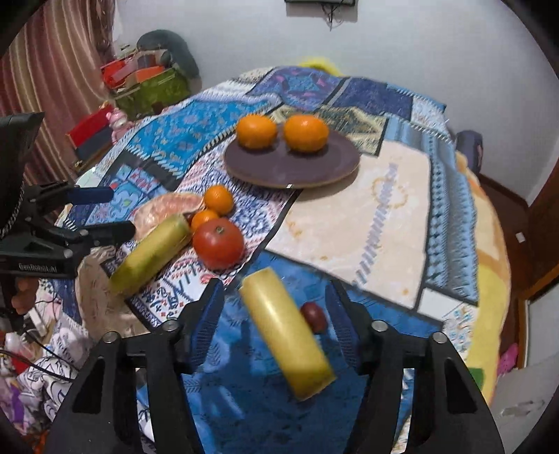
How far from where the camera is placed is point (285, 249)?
0.696 ft

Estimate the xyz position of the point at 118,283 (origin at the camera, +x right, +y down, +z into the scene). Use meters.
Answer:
(-0.156, 0.053, 0.173)

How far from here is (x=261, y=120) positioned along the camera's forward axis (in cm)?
29.2

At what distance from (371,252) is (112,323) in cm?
27.9

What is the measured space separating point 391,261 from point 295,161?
186 mm

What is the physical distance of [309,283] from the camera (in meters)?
0.19

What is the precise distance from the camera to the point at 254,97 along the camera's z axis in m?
0.45

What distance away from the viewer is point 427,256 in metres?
0.19

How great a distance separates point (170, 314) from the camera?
0.566 feet

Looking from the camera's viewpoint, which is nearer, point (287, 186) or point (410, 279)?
point (410, 279)

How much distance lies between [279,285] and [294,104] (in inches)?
17.43

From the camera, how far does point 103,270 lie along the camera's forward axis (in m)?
0.20

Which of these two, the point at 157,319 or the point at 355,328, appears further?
the point at 157,319

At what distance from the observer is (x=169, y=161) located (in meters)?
0.32

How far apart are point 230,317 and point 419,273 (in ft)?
0.62

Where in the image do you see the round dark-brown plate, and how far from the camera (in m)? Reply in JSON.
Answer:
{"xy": [290, 167], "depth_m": 0.283}

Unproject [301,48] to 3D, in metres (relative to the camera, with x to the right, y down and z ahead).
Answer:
(0.170, -1.112, 0.954)

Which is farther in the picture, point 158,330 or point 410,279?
point 410,279
